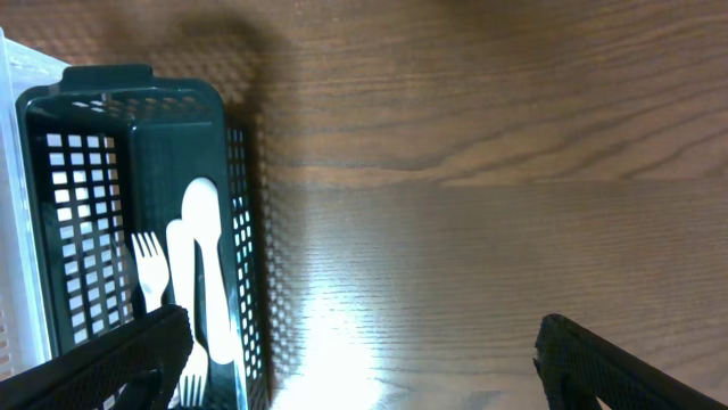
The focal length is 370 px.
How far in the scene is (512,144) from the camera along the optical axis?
294 mm

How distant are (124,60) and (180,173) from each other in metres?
0.102

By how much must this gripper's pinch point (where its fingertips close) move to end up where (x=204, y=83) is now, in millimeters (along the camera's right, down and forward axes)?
(-92, -105, 121)

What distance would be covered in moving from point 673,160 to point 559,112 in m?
0.099

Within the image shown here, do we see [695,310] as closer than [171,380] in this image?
No

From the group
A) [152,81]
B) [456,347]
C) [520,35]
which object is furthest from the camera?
[456,347]

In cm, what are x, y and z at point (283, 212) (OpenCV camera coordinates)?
(-6.4, 0.7, 30.9)

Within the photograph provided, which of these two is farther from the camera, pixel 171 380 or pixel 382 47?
pixel 382 47

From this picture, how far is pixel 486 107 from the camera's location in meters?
0.291

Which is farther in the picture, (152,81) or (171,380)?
(152,81)

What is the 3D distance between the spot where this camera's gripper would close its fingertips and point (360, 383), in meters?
0.261

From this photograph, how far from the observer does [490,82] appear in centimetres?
28.9

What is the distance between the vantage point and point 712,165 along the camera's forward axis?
0.947 ft

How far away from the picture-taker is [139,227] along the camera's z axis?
30.4 centimetres

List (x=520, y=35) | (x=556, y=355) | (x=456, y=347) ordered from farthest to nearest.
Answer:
(x=456, y=347) → (x=520, y=35) → (x=556, y=355)

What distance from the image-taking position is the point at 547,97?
28.8 centimetres

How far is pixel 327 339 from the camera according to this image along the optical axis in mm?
321

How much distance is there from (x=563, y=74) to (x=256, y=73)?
0.795 ft

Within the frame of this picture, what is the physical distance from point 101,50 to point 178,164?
0.112 meters

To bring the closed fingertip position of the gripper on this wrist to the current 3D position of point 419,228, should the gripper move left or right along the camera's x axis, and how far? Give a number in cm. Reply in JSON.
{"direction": "right", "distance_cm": 4.8}

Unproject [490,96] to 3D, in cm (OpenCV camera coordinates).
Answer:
(10.3, -8.4, 29.0)

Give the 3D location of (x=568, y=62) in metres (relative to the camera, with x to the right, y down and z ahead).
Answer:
(0.161, -0.110, 0.284)

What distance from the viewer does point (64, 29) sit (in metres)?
0.298

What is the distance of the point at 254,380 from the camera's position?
27.8cm

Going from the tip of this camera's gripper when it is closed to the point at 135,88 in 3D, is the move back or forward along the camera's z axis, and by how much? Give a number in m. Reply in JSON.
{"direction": "forward", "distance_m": 0.117}

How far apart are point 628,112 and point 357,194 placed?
0.730 ft

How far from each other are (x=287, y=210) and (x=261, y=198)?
24 mm
